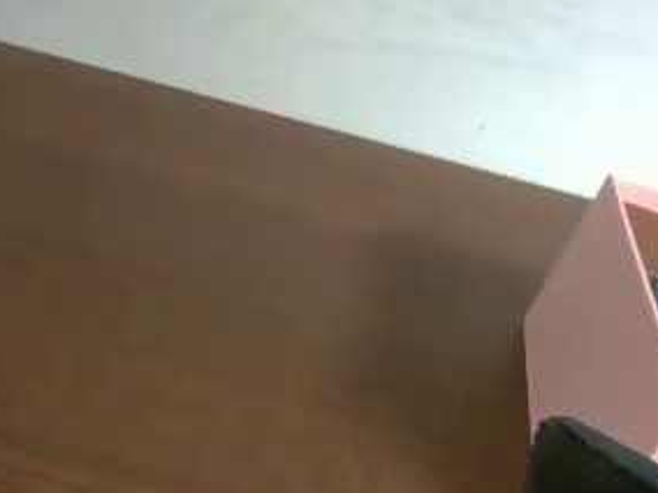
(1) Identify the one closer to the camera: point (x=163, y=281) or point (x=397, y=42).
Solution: point (x=163, y=281)
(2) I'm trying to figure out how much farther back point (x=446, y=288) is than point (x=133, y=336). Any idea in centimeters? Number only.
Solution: 12.4
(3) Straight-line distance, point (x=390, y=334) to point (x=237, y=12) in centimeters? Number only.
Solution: 29.5
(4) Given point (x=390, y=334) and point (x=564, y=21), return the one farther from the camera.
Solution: point (x=564, y=21)
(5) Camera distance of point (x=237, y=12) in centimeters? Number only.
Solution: 57.8
